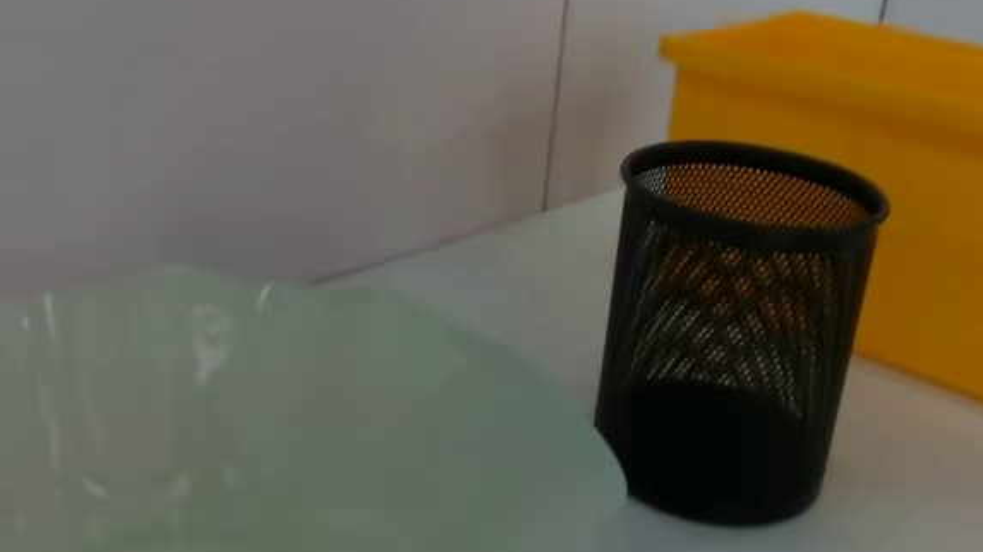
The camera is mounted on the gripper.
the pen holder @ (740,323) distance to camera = 12.1 in.
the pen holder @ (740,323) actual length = 5.1 in.
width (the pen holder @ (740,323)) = 3.0 in.
